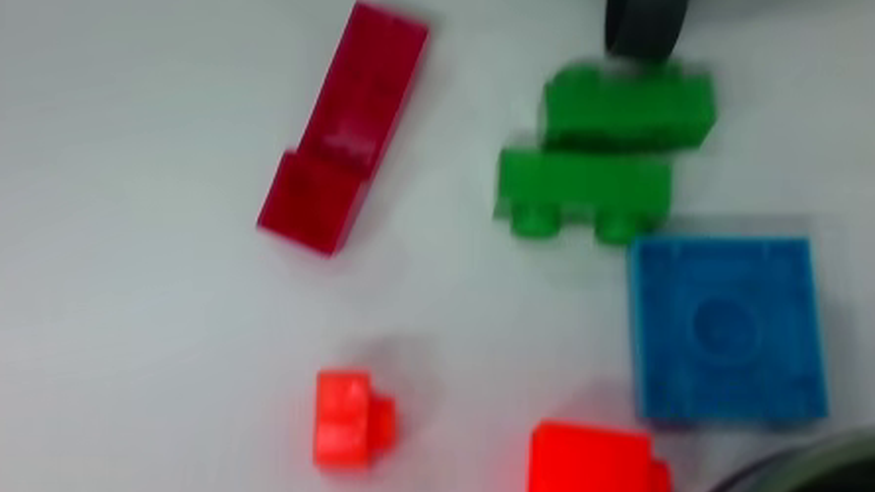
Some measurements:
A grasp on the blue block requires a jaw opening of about 3.4 centimetres.
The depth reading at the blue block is 22.2 centimetres.
